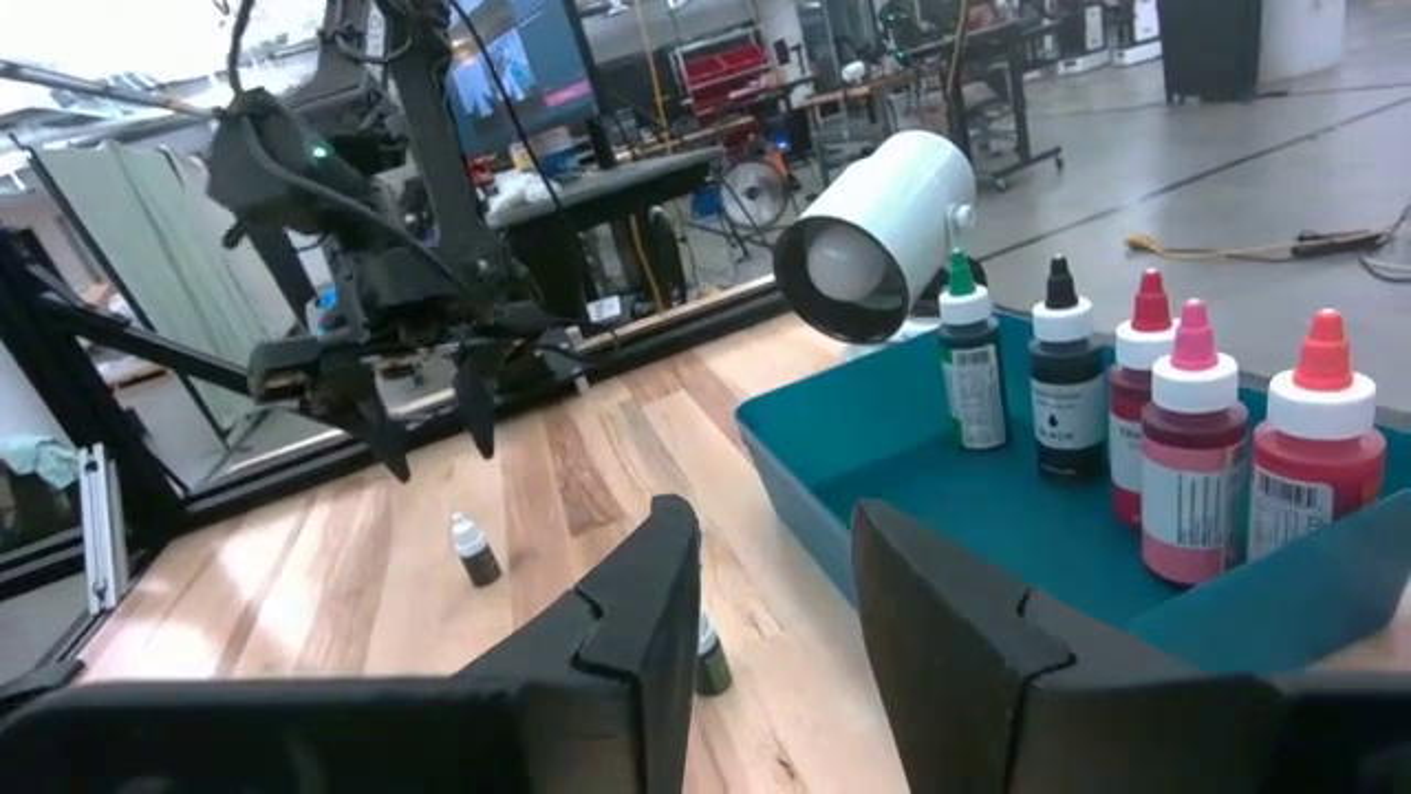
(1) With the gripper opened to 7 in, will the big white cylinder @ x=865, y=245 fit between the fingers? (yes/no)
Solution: yes
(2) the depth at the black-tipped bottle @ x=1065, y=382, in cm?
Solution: I'd say 36.2 cm.
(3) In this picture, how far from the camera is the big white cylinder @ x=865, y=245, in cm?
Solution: The camera is 52.3 cm from the big white cylinder @ x=865, y=245.
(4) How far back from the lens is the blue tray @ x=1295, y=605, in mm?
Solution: About 234 mm.
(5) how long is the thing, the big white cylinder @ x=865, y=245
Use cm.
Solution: It's 17.5 cm long.
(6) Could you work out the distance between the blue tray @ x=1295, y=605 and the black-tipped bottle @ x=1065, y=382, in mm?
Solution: Looks like 149 mm.
